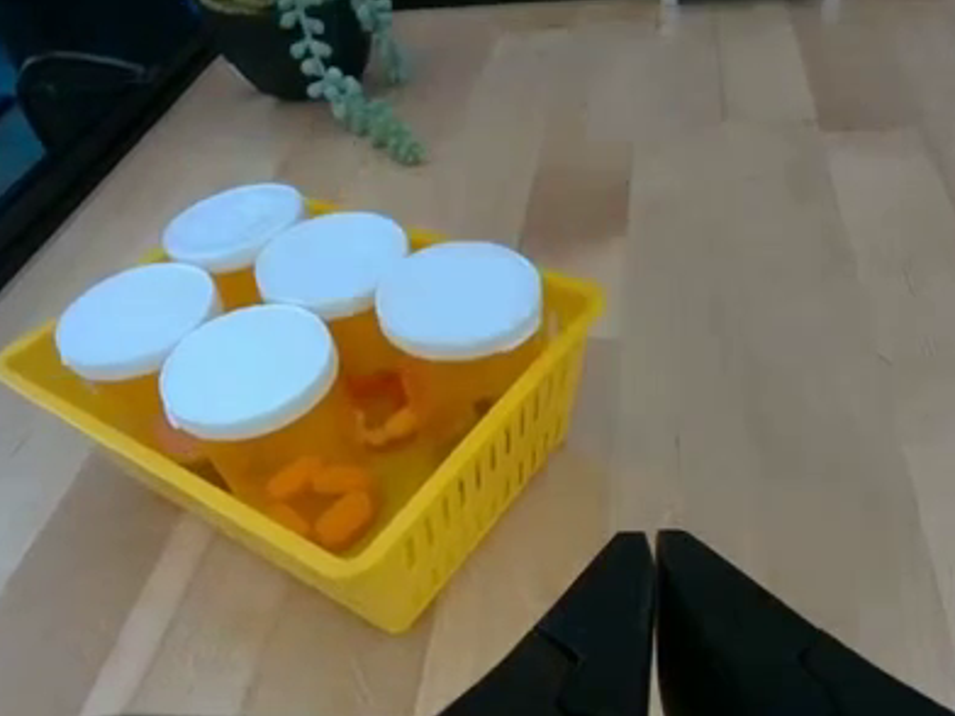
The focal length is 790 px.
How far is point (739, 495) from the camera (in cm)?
24.5
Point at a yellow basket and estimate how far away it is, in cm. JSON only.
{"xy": [388, 580], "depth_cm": 18.3}
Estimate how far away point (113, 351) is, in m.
0.213
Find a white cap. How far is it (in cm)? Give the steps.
Location: (149, 303)
Edges: (79, 372), (189, 266)
Apparent size = sqrt((189 - 79)^2 + (372 - 266)^2) = 153 px
True size: about 4.4 cm
Depth = focal length * true size / apparent size = 790 * 4.4 / 153 = 22.7 cm
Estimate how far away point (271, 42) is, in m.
0.430
